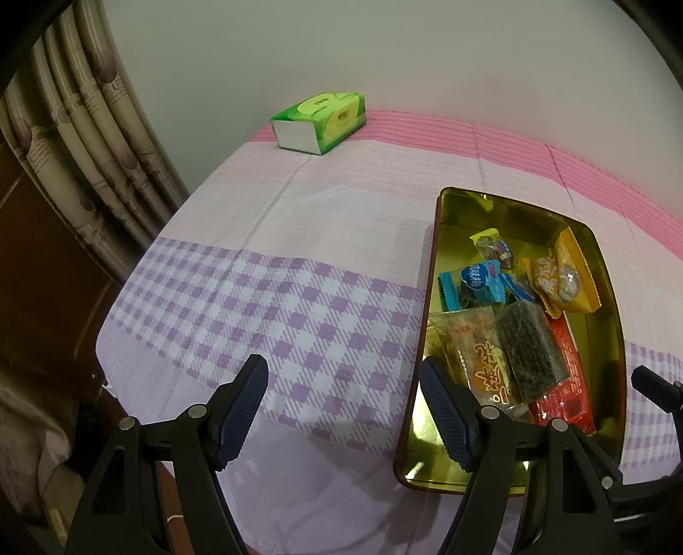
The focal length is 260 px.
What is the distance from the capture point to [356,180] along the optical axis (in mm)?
305

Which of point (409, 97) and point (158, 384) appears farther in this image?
point (409, 97)

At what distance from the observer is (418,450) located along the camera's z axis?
14.5cm

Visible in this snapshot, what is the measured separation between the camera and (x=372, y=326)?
20.3 centimetres

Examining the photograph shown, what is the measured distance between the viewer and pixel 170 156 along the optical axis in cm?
69.8

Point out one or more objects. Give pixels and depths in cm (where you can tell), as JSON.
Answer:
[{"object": "green tissue pack", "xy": [319, 121], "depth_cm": 31.0}, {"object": "curtain", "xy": [85, 141]}]

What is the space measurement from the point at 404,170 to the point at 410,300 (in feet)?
0.62

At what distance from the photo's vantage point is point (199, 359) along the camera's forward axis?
0.20 metres

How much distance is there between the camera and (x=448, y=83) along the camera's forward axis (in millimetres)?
333

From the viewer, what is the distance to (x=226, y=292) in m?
0.24

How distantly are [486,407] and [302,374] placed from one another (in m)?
0.14

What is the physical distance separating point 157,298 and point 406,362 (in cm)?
27.0

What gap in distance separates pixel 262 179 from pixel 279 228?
0.12m

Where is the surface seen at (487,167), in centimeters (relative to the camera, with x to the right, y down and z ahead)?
(20.4, -16.9, 30.1)

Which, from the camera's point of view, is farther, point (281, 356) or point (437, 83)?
point (437, 83)

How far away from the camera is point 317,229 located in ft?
0.87

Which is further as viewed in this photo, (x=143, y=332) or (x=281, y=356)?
(x=143, y=332)

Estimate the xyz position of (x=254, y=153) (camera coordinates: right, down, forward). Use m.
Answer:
(-0.149, -0.229, 0.388)
